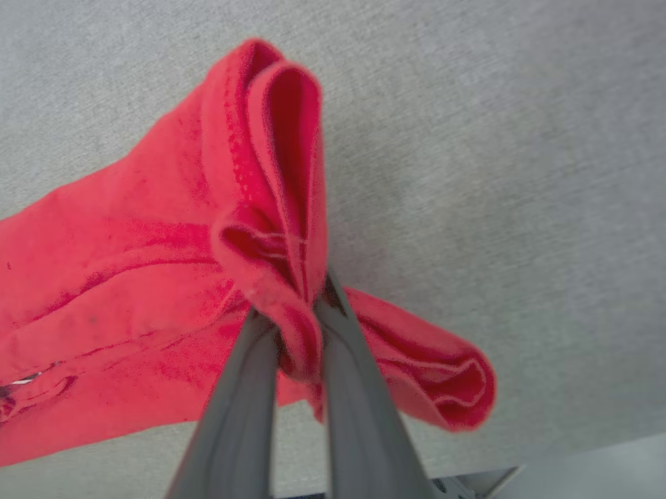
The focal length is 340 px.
**Camera distance of the spot at pixel (329, 119)? Roughly is fine. Don't use digits.**
fifteen centimetres

**please estimate depth for the spot at pixel (602, 371)
Roughly is fine. Don't use digits.**
thirteen centimetres

**Along the camera's depth axis, how much farther is the spot at pixel (89, 25) than the spot at pixel (82, 190)? Roughly is fine. Don't use digits.**
three centimetres

**Is the distance from the camera to the spot at pixel (52, 92) smaller than the distance from the camera to the spot at pixel (420, 44)? (Y/N)**
N

**At what distance from the camera does the spot at pixel (597, 60) appear? Roughly is fine. Don't use digits.**
fourteen centimetres

